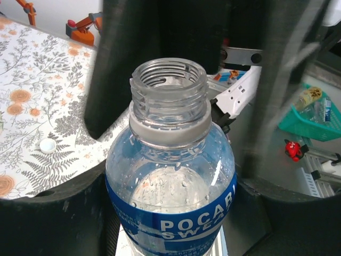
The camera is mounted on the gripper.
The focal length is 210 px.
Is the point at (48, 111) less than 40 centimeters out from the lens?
no
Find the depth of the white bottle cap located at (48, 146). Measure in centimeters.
I'd estimate 44.7 centimeters.
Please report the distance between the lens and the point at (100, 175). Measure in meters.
0.095 meters from the camera.
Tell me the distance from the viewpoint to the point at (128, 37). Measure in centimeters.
8.8 centimeters.
